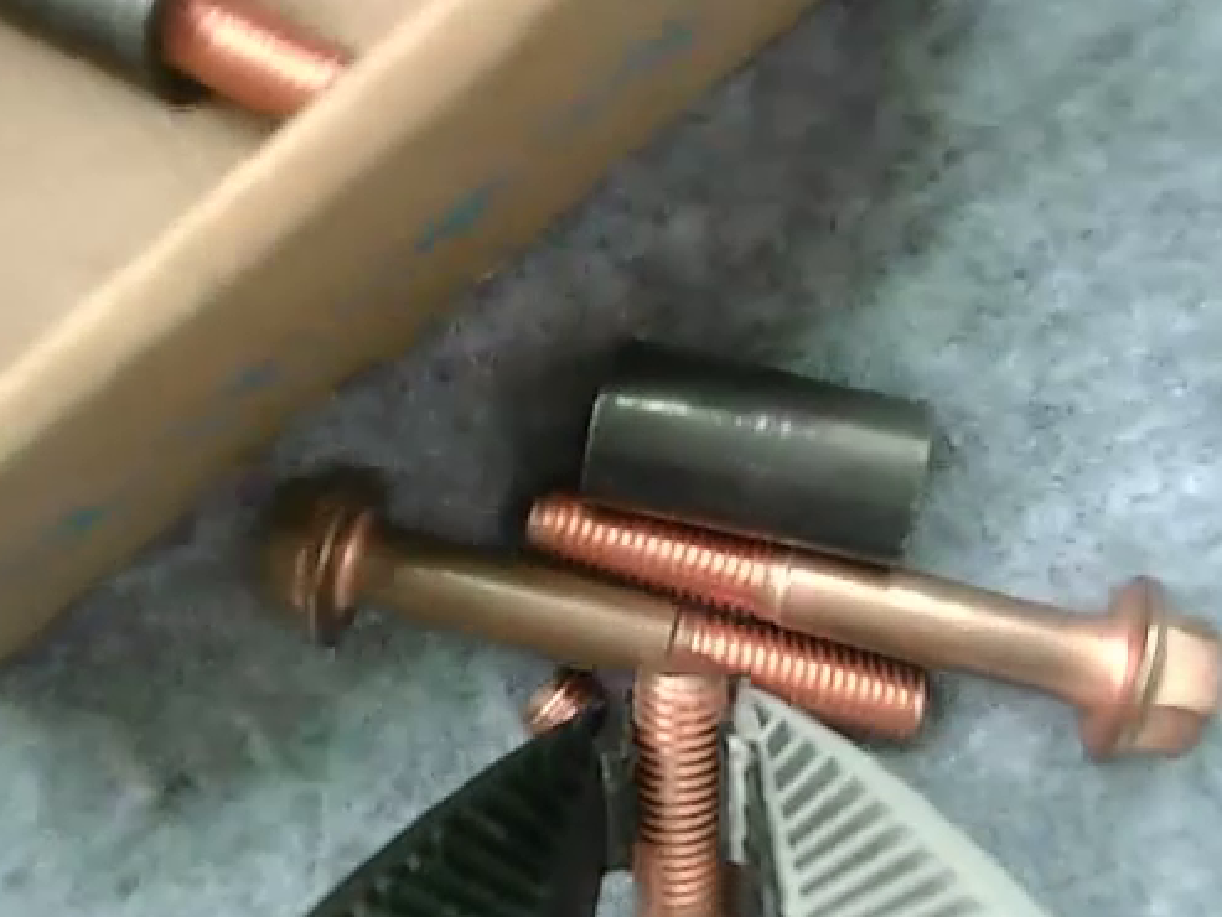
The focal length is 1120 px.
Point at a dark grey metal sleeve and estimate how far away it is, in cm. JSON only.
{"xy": [786, 457], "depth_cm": 11.2}
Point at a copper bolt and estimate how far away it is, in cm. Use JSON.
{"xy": [333, 558], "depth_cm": 11.9}
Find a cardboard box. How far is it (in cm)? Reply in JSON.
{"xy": [152, 278], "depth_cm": 7.4}
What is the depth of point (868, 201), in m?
0.12
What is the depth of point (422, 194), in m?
0.09
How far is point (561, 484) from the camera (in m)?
0.13
